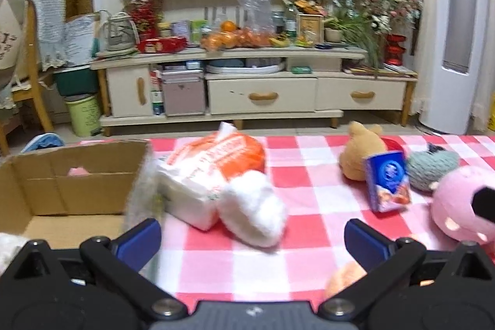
Looking at the picture, what's the actual width of the white plush at (256,212)? Roughly is fine.
The white plush at (256,212) measures 6 centimetres across.
What's the depth to the white plush at (256,212)? Roughly is fine.
Along the camera's viewing axis, the white plush at (256,212) is 27 centimetres out.
